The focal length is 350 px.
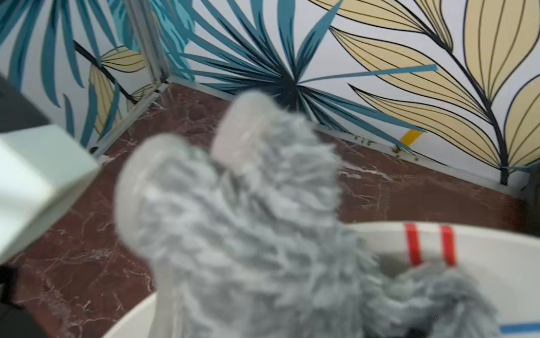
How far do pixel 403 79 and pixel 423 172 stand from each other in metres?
0.14

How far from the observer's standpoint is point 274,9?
0.52 m

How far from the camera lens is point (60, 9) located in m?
0.52

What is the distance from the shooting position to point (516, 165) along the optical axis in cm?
52.2

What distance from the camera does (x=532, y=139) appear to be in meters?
0.48

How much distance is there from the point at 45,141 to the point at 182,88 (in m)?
0.62

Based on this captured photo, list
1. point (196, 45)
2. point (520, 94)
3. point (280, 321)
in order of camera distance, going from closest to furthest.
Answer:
point (280, 321), point (520, 94), point (196, 45)

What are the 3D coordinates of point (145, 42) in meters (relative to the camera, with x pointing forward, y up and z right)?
(0.675, 0.236, -0.251)

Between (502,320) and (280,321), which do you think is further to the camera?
(502,320)

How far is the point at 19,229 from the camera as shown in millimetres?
87

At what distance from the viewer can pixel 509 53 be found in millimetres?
425

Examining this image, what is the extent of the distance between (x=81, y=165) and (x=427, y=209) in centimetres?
50.0

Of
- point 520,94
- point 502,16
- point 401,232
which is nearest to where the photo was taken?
point 401,232

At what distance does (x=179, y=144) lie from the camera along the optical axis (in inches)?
3.17

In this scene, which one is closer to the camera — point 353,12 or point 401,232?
point 401,232

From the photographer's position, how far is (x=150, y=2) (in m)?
0.63

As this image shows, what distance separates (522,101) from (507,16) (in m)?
0.11

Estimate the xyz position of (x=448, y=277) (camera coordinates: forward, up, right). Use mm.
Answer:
(91, -25, 45)

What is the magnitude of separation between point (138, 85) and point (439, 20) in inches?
22.60

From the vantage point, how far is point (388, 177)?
0.55m

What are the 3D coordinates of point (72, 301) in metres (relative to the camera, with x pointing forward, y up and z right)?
(0.448, -0.159, -0.257)

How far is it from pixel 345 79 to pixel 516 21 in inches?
8.91

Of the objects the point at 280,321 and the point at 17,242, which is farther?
the point at 17,242
